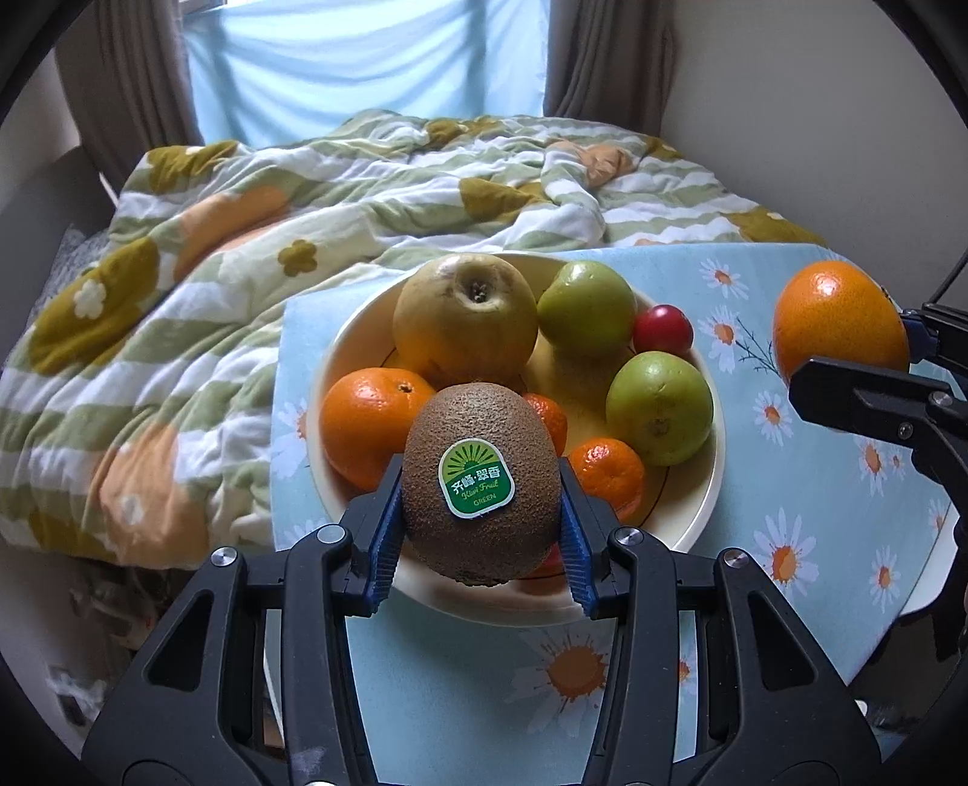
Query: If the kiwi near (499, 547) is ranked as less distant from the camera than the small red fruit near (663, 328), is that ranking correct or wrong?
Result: correct
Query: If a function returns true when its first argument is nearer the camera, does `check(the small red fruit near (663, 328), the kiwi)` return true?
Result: no
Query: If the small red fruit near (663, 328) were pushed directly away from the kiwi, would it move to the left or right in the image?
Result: right
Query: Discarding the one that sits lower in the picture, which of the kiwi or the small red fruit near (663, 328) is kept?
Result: the small red fruit
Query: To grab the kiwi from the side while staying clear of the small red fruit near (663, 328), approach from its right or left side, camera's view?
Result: left
